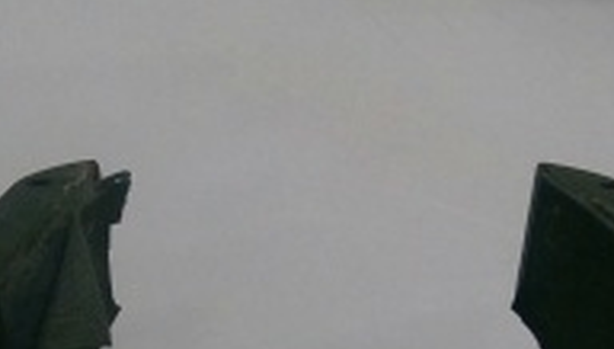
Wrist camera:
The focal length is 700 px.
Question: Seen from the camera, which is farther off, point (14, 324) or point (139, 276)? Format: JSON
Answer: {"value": "point (139, 276)"}

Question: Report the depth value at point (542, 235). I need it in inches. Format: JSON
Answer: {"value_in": 4.1}

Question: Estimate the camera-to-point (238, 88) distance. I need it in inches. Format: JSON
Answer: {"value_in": 9.3}

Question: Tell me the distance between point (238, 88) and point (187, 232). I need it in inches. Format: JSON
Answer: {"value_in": 2.8}

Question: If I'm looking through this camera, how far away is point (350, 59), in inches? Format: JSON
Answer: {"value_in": 10.4}

